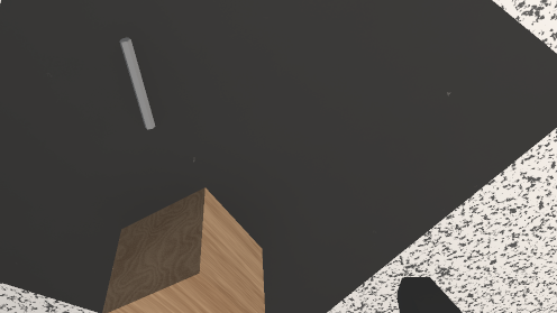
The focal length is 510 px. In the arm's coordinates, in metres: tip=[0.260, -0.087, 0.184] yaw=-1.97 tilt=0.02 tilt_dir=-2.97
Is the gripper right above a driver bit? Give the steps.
Driver bit: at (137, 82)
Where the gripper would land: (215, 43)
Gap right in the picture ≈ -0.030 m
Gap up in the picture ≈ -0.014 m
Picture right, in the arm's axes = (cos(yaw), sin(yaw)) = (cos(-1.97), sin(-1.97)) = (-0.389, -0.921)
Picture up, in the arm's axes = (-sin(yaw), cos(yaw)) = (0.921, -0.389)
Move = gap right × picture right + gap up × picture up = -0.030 × (-0.389, -0.921) + (-0.014) × (0.921, -0.389) = (-0.001, 0.033) m
New position = tip + move = (0.260, -0.087) + (-0.001, 0.033) = (0.259, -0.054) m
Length of the move = √((-0.001)² + 0.033²) = 0.033 m
Lined up (within 0.02 m)? 0.033 ≥ 0.02, so no
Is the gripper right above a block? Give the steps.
Block: at (188, 281)
Where the gripper would land: (215, 43)
Gap right in the picture ≈ -0.012 m
Gap up in the picture ≈ -0.077 m
Picture right, in the arm's axes = (cos(yaw), sin(yaw)) = (cos(-1.97), sin(-1.97)) = (-0.389, -0.921)
Picture up, in the arm's axes = (-sin(yaw), cos(yaw)) = (0.921, -0.389)
Move = gap right × picture right + gap up × picture up = -0.012 × (-0.389, -0.921) + (-0.077) × (0.921, -0.389) = (-0.066, 0.041) m
New position = tip + move = (0.260, -0.087) + (-0.066, 0.041) = (0.194, -0.046) m
Length of the move = √((-0.066)² + 0.041²) = 0.078 m
Lined up (within 0.02 m)? 0.078 ≥ 0.02, so no
